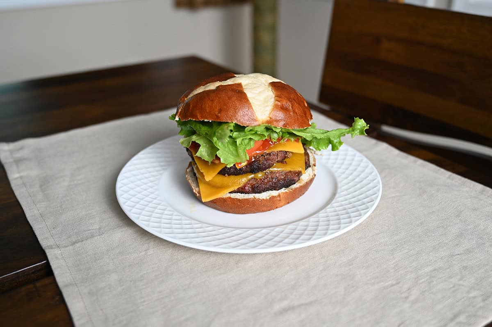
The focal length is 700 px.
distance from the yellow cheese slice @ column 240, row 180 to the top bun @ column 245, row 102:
68 mm
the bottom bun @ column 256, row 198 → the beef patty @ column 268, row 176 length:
24 mm
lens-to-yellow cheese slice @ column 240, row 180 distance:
600 mm
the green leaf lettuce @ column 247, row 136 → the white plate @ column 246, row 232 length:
82 mm
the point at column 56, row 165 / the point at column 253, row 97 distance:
229 mm
